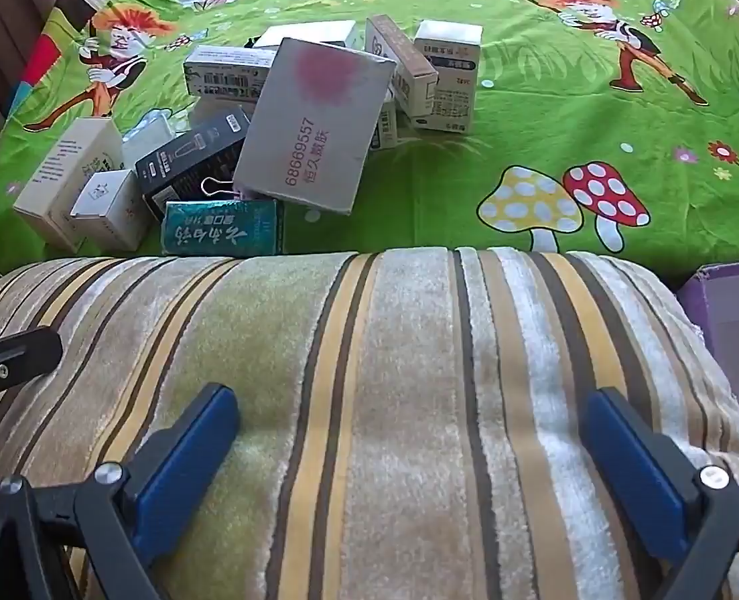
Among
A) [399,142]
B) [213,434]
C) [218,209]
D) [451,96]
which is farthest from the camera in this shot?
[399,142]

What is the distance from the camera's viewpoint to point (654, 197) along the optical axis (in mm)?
222

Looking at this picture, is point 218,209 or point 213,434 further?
point 218,209

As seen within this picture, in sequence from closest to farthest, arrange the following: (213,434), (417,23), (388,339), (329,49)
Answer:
(213,434) < (388,339) < (329,49) < (417,23)

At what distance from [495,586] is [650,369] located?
0.081 meters

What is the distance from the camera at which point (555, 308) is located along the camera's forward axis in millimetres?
128

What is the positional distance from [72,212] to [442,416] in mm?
264

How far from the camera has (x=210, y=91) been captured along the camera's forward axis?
269 mm

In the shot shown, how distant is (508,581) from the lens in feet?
0.231

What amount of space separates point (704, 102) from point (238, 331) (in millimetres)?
428

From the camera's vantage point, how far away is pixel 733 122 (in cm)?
24.3

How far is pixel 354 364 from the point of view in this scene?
0.118m

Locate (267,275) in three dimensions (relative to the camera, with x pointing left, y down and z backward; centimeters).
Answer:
(4.0, -0.9, -15.8)

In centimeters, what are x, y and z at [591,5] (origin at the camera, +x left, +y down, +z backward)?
(-26.9, -36.6, -35.9)

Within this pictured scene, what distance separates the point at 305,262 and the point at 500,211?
0.127 metres

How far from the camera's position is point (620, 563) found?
66 mm

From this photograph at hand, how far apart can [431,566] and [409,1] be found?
0.496 metres

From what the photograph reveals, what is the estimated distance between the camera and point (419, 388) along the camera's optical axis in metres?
0.111

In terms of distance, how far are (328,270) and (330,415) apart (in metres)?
0.065

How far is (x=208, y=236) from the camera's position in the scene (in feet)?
0.701

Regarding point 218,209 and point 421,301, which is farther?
point 218,209

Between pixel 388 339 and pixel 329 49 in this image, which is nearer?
pixel 388 339

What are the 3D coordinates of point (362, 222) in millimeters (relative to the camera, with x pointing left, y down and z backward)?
(5, -45, -240)
